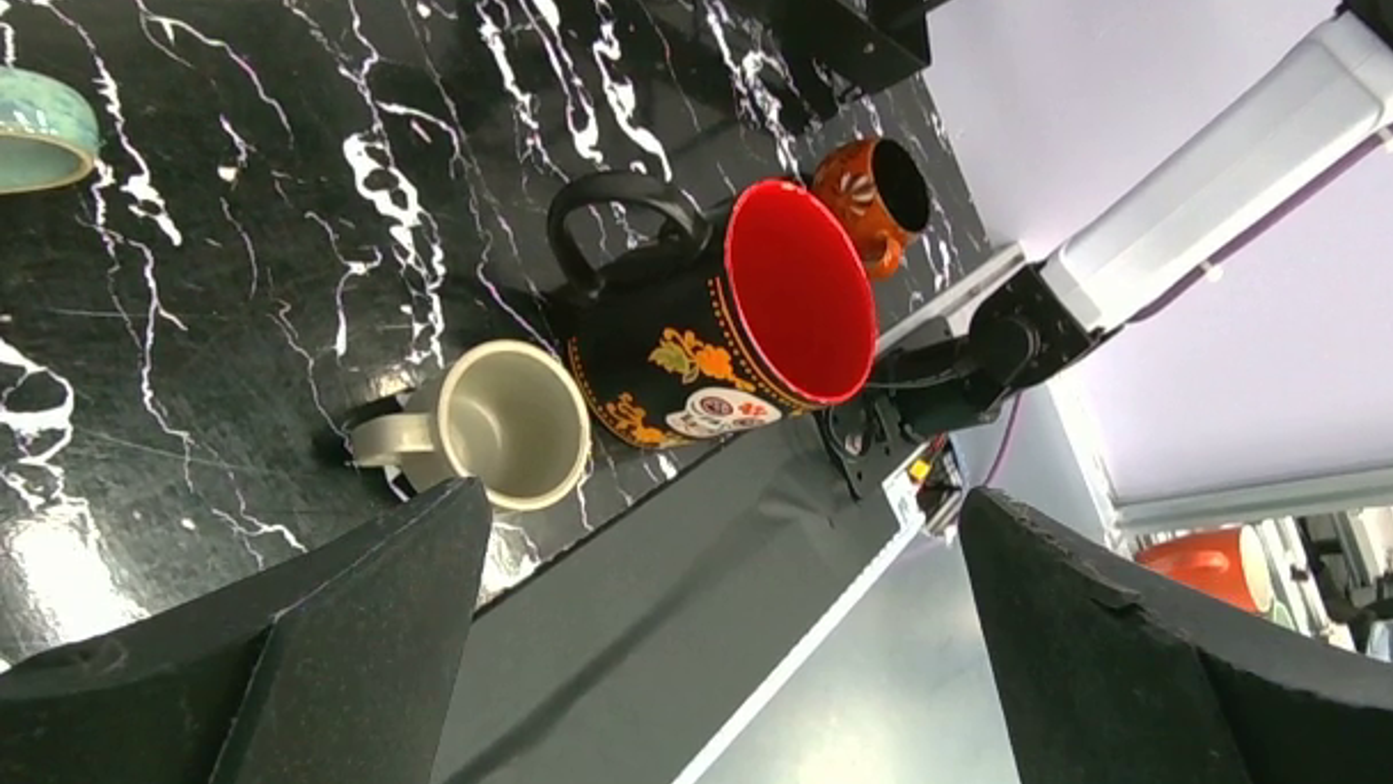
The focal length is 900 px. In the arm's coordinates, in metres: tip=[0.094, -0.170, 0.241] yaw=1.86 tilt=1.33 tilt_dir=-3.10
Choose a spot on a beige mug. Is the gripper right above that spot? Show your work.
Beige mug: at (500, 418)
Going straight down, the gripper lands at: (234, 607)
Error right in the picture ≈ 0.088 m
Error up in the picture ≈ 0.088 m
Picture right, in the arm's axes = (cos(yaw), sin(yaw)) = (cos(1.86), sin(1.86)) = (-0.285, 0.958)
Picture up, in the arm's axes = (-sin(yaw), cos(yaw)) = (-0.958, -0.285)
Move = error right × picture right + error up × picture up = 0.088 × (-0.285, 0.958) + 0.088 × (-0.958, -0.285) = (-0.109, 0.059) m
New position = tip + move = (0.094, -0.170) + (-0.109, 0.059) = (-0.015, -0.111) m
Length of the move = √((-0.109)² + 0.059²) = 0.124 m
Lined up (within 0.02 m)? 0.124 ≥ 0.02, so no
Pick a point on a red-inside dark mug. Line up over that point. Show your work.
Red-inside dark mug: at (729, 326)
Going straight down, the gripper lands at: (234, 607)
Error right in the picture ≈ 0.134 m
Error up in the picture ≈ 0.118 m
Picture right, in the arm's axes = (cos(yaw), sin(yaw)) = (cos(1.86), sin(1.86)) = (-0.285, 0.958)
Picture up, in the arm's axes = (-sin(yaw), cos(yaw)) = (-0.958, -0.285)
Move = error right × picture right + error up × picture up = 0.134 × (-0.285, 0.958) + 0.118 × (-0.958, -0.285) = (-0.151, 0.095) m
New position = tip + move = (0.094, -0.170) + (-0.151, 0.095) = (-0.057, -0.075) m
Length of the move = √((-0.151)² + 0.095²) = 0.178 m
Lined up already (within 0.02 m)? 0.178 ≥ 0.02, so no
